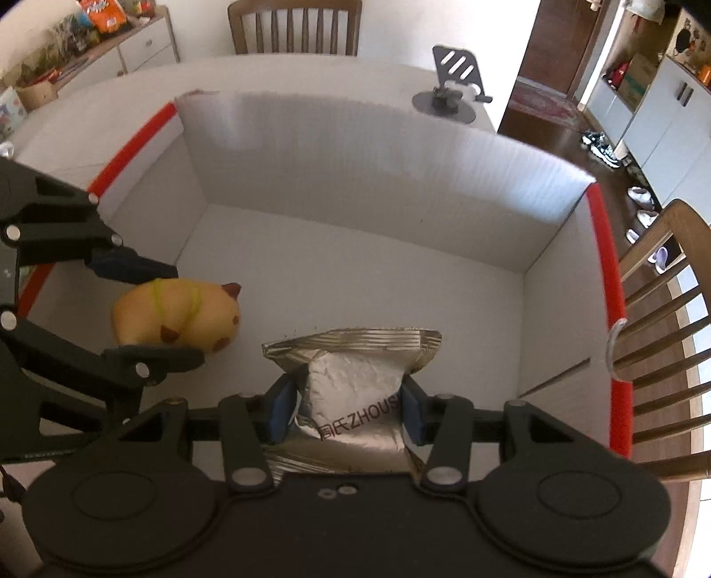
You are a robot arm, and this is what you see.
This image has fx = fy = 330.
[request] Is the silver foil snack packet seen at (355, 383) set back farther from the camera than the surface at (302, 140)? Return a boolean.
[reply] False
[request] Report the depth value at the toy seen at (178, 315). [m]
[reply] 0.146 m.
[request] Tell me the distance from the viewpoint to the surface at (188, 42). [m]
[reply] 0.867 m.
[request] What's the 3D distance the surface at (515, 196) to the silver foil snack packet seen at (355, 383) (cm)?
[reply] 14.9 cm.
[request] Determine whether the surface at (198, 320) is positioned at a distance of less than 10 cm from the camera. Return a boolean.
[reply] False
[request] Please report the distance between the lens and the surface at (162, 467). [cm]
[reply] 5.3 cm.
